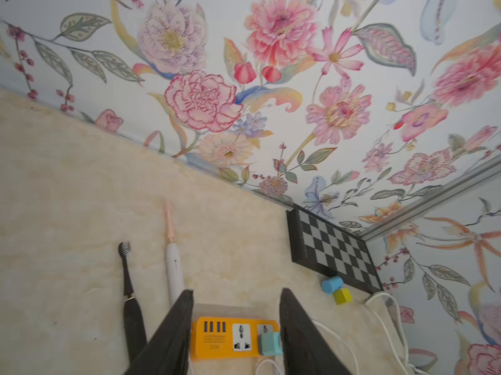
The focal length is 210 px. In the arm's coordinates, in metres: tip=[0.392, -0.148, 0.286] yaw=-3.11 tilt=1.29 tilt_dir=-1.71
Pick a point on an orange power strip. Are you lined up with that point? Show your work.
Orange power strip: at (223, 337)
Spot straight below the gripper: (122, 366)
Offset right in the picture ≈ 0.126 m
Offset up in the picture ≈ 0.036 m
Picture right, in the arm's axes = (cos(yaw), sin(yaw)) = (cos(-3.11), sin(-3.11)) = (-1.000, -0.032)
Picture up, in the arm's axes = (-sin(yaw), cos(yaw)) = (0.032, -1.000)
Move = offset right × picture right + offset up × picture up = 0.126 × (-1.000, -0.032) + 0.036 × (0.032, -1.000) = (-0.125, -0.040) m
Goal = tip + move = (0.392, -0.148) + (-0.125, -0.040) = (0.267, -0.188) m
Distance to move = √((-0.125)² + (-0.040)²) = 0.131 m
Lined up (within 0.02 m)? 0.131 ≥ 0.02, so no
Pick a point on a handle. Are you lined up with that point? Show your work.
Handle: at (129, 291)
Spot straight below the gripper: (122, 366)
Offset right in the picture ≈ -0.022 m (as if seen from straight overhead; perspective puts the point's pixel right of the landing spot)
Offset up in the picture ≈ 0.079 m
Picture right, in the arm's axes = (cos(yaw), sin(yaw)) = (cos(-3.11), sin(-3.11)) = (-1.000, -0.032)
Picture up, in the arm's axes = (-sin(yaw), cos(yaw)) = (0.032, -1.000)
Move = offset right × picture right + offset up × picture up = -0.022 × (-1.000, -0.032) + 0.079 × (0.032, -1.000) = (0.025, -0.078) m
Goal = tip + move = (0.392, -0.148) + (0.025, -0.078) = (0.417, -0.226) m
Distance to move = √(0.025² + (-0.078)²) = 0.082 m
Lined up (within 0.02 m)? 0.082 ≥ 0.02, so no
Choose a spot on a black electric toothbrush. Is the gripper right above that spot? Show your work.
Black electric toothbrush: at (133, 315)
Spot straight below the gripper: (122, 366)
Offset right in the picture ≈ -0.008 m (as if seen from straight overhead; perspective puts the point's pixel right of the landing spot)
Offset up in the picture ≈ 0.048 m
Picture right, in the arm's axes = (cos(yaw), sin(yaw)) = (cos(-3.11), sin(-3.11)) = (-1.000, -0.032)
Picture up, in the arm's axes = (-sin(yaw), cos(yaw)) = (0.032, -1.000)
Move = offset right × picture right + offset up × picture up = -0.008 × (-1.000, -0.032) + 0.048 × (0.032, -1.000) = (0.010, -0.048) m
Goal = tip + move = (0.392, -0.148) + (0.010, -0.048) = (0.402, -0.196) m
Distance to move = √(0.010² + (-0.048)²) = 0.049 m
Lined up (within 0.02 m)? 0.049 ≥ 0.02, so no
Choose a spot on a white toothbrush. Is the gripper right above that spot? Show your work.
White toothbrush: at (173, 255)
Spot straight below the gripper: (122, 366)
Offset right in the picture ≈ 0.027 m
Offset up in the picture ≈ 0.138 m
Picture right, in the arm's axes = (cos(yaw), sin(yaw)) = (cos(-3.11), sin(-3.11)) = (-1.000, -0.032)
Picture up, in the arm's axes = (-sin(yaw), cos(yaw)) = (0.032, -1.000)
Move = offset right × picture right + offset up × picture up = 0.027 × (-1.000, -0.032) + 0.138 × (0.032, -1.000) = (-0.023, -0.139) m
Goal = tip + move = (0.392, -0.148) + (-0.023, -0.139) = (0.369, -0.287) m
Distance to move = √((-0.023)² + (-0.139)²) = 0.141 m
Lined up (within 0.02 m)? 0.141 ≥ 0.02, so no
